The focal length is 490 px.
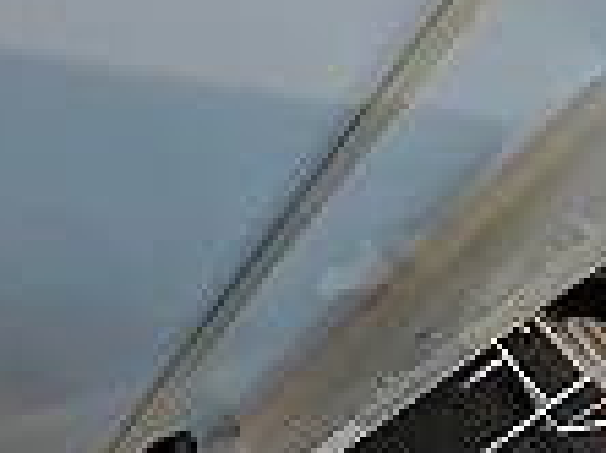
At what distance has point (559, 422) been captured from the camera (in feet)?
6.47

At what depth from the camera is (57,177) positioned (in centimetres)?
8.0

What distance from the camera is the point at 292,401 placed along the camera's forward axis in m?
0.22

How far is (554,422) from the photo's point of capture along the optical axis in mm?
1959

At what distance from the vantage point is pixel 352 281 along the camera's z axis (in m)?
0.18

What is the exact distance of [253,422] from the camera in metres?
0.23
